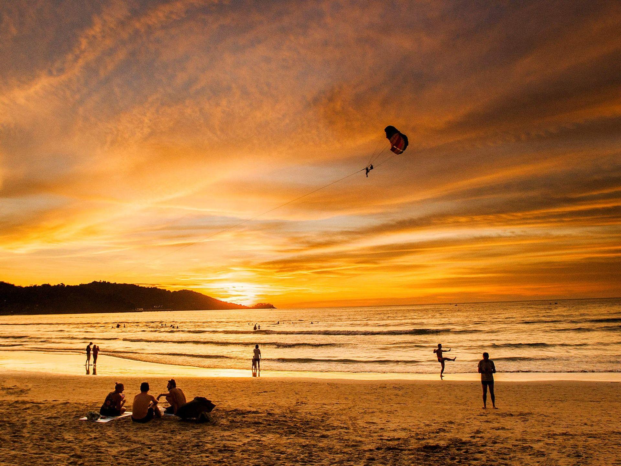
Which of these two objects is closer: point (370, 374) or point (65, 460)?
point (65, 460)

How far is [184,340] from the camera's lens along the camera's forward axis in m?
53.5

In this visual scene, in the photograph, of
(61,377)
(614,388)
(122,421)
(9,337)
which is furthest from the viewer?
(9,337)

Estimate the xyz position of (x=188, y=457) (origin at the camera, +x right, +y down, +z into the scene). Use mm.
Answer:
(-2246, 4122, 7215)

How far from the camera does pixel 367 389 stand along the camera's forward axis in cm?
1529

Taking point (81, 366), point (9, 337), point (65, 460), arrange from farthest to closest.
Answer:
point (9, 337) → point (81, 366) → point (65, 460)

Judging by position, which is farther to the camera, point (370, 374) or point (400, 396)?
point (370, 374)

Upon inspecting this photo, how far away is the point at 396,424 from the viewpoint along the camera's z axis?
977 cm

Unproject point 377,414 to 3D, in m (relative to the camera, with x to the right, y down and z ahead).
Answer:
(1.87, 5.06, 10.98)

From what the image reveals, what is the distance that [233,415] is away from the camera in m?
10.5

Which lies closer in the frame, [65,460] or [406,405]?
[65,460]

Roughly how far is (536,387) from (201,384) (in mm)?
13597

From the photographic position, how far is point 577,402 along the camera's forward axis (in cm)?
1270

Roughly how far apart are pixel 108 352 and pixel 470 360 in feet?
104

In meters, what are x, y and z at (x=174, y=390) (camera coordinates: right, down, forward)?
(-3.56, 4.13, 10.29)

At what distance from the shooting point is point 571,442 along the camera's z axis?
828 cm

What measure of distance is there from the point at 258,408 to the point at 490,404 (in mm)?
7173

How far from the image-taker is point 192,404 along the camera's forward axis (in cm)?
980

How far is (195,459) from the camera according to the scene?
23.4 feet

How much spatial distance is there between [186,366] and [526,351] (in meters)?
26.0

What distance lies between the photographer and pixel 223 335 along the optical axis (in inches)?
2516

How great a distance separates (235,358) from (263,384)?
16.2 m

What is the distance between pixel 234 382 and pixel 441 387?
8.82 m
